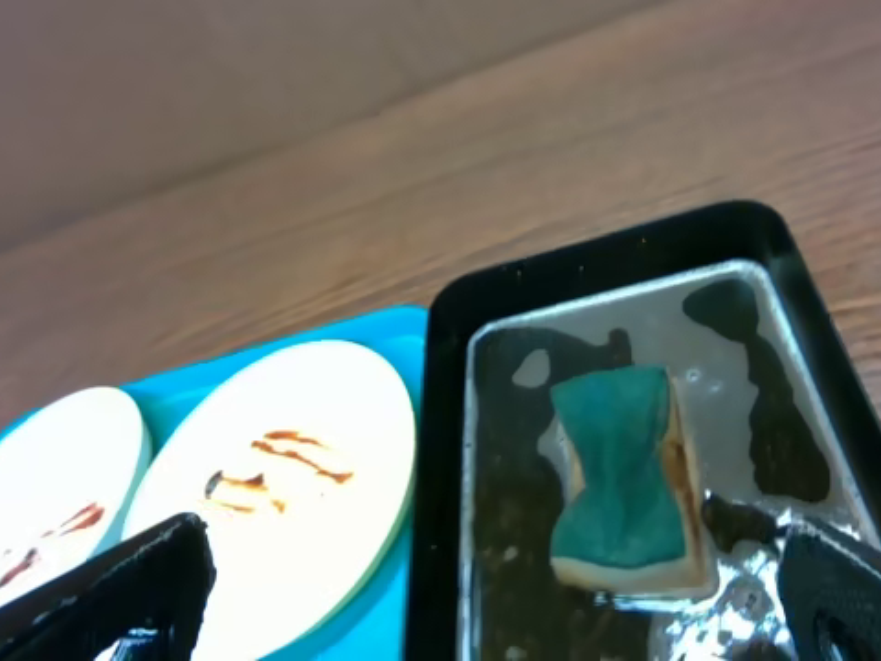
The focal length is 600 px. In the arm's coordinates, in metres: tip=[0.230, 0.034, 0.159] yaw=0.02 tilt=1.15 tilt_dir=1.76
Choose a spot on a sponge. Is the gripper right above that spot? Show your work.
Sponge: pixel (617, 467)
Going straight down, the gripper lands: below the image
Error right in the image ≈ 0.002 m
Error up in the image ≈ 0.080 m
Image right, in the arm's axes = (cos(yaw), sin(yaw)) = (cos(0.02), sin(0.02)) = (1.000, 0.020)
Image up, in the arm's axes = (-sin(yaw), cos(yaw)) = (-0.020, 1.000)
Move = error right × image right + error up × image up = 0.002 × (1.000, 0.020) + 0.080 × (-0.020, 1.000) = (0.000, 0.080) m
Goal = tip + move = (0.230, 0.034) + (0.000, 0.080) = (0.230, 0.114) m
Length of the move = √(0.000² + 0.080²) = 0.080 m
Lined up (within 0.02 m)? 0.080 ≥ 0.02, so no
